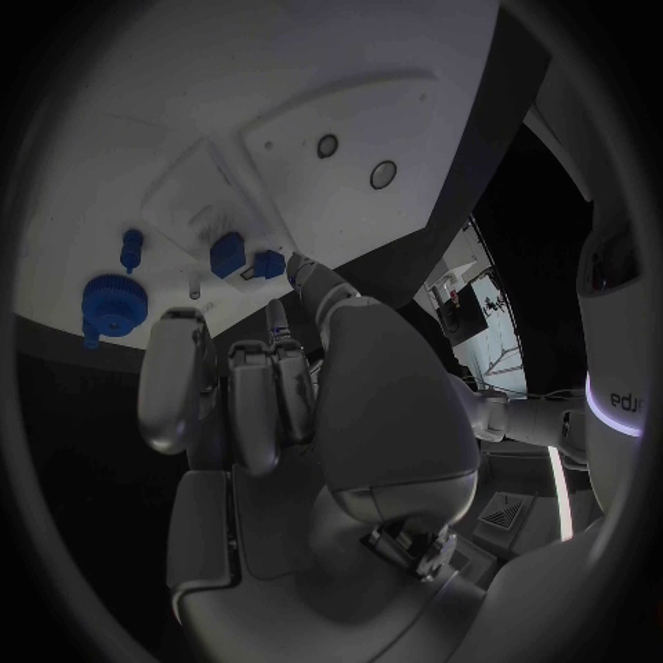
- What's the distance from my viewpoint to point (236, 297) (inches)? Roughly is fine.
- Depth: 7 in.
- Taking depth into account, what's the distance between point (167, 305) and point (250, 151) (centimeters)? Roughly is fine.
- Around 14 cm.
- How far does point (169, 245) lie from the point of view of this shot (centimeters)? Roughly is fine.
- About 9 cm from the camera.
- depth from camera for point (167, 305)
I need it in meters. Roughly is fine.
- Around 0.14 m.
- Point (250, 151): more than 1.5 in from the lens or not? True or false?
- True.
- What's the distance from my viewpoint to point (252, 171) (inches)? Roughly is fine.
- Close to 3 in.
